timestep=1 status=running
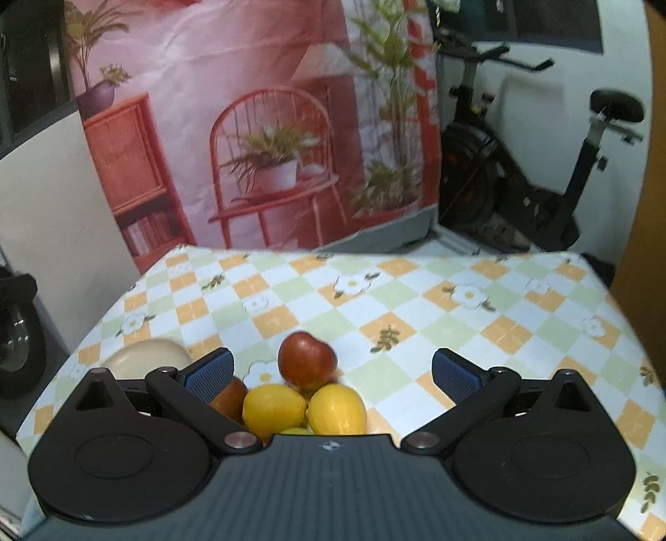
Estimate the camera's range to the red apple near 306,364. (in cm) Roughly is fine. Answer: 31 cm
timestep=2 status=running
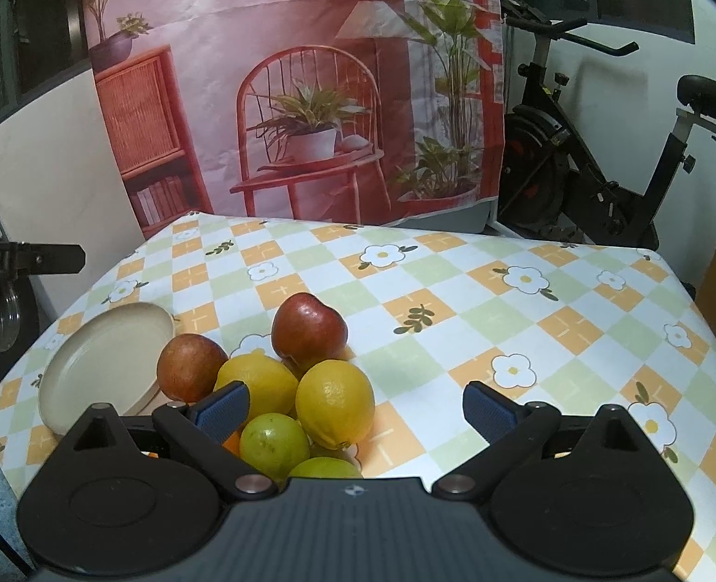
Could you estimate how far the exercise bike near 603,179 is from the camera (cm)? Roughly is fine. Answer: 79 cm
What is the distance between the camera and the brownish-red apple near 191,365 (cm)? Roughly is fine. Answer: 24 cm
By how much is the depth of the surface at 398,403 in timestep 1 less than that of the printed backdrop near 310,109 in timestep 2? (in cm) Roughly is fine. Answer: 53 cm
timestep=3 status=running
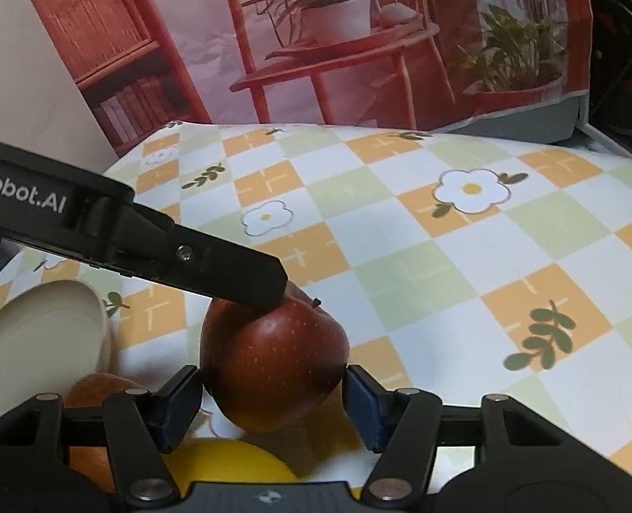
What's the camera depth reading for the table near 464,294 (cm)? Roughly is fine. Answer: 21 cm
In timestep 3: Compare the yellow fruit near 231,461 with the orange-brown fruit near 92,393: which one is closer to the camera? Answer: the yellow fruit
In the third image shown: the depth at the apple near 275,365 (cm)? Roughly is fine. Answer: 12 cm
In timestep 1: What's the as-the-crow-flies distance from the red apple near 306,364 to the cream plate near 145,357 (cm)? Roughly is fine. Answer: 26 cm
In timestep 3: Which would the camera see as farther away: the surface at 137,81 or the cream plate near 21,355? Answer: the surface at 137,81
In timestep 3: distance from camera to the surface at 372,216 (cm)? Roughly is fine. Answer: 28 cm
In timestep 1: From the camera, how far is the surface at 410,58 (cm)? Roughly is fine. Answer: 94 cm
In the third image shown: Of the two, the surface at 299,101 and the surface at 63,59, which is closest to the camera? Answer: the surface at 63,59
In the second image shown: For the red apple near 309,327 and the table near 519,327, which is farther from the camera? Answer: the table
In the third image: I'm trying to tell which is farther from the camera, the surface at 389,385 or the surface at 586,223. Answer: the surface at 586,223
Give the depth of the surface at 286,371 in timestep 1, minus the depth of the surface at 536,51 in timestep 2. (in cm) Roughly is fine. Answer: -57 cm
